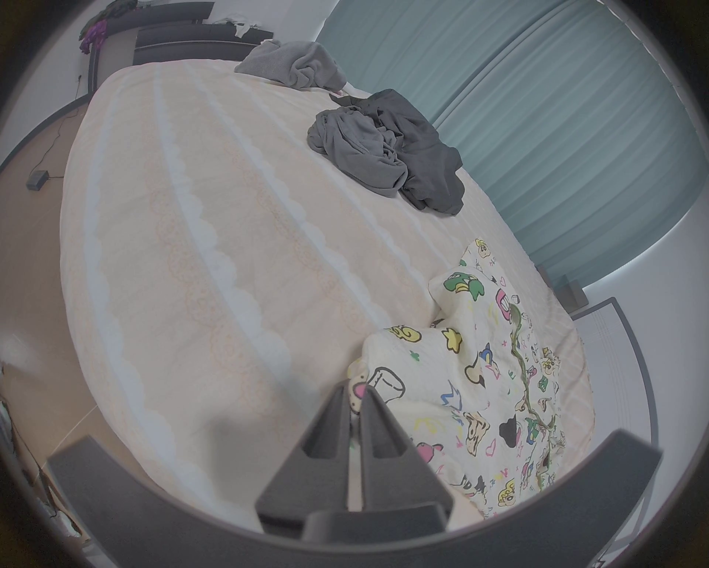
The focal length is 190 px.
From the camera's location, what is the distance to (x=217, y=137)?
14.6 cm

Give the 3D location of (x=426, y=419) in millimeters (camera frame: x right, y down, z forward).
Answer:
(43, 79, 94)

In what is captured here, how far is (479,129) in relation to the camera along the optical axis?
0.963m

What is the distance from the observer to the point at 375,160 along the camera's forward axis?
0.198 m

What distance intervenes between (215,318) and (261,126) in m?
0.249

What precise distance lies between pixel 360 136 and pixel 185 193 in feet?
0.683

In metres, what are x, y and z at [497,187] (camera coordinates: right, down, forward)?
(1.058, -0.711, 1.105)

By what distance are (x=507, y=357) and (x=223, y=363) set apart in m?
0.286

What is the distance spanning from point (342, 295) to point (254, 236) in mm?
77

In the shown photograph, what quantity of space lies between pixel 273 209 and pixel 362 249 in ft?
0.280

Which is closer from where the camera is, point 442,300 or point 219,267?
point 219,267

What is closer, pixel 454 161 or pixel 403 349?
pixel 403 349

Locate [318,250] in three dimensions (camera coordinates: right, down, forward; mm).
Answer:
(-28, -26, 148)

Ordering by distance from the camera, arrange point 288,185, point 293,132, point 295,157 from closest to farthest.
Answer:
1. point 288,185
2. point 295,157
3. point 293,132

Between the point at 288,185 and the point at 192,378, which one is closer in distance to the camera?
the point at 192,378

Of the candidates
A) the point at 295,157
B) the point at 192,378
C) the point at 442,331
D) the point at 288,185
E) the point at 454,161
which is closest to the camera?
the point at 192,378

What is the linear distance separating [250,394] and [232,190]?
14.8cm

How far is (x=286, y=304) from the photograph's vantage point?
0.116 m

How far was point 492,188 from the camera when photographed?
1132 mm

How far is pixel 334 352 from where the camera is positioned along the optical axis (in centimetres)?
11.8

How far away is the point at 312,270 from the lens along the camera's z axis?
0.138m

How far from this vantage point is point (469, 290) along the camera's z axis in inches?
6.62

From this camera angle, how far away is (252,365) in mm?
91
